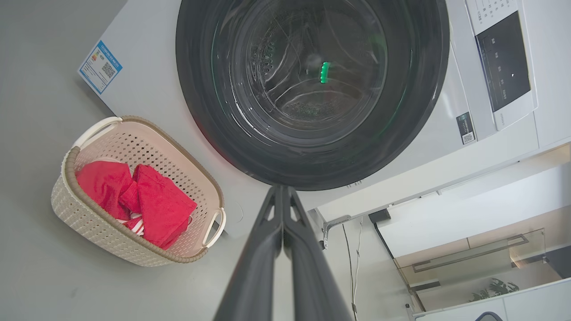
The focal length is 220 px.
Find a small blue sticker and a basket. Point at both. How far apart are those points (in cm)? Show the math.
Small blue sticker: pixel (101, 67), depth ≈ 45.4 cm
Basket: pixel (126, 139), depth ≈ 42.6 cm
Gap in the image plane ≈ 18.1 cm
Depth gap = 45.4 - 42.6 = 2.8 cm
Distance = √(gap in the image plane² + depth gap²) = √(18.1² + 2.8²) = 18.3 cm
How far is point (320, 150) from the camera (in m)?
0.456
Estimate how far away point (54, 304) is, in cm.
29.1
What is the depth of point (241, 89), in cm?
44.6
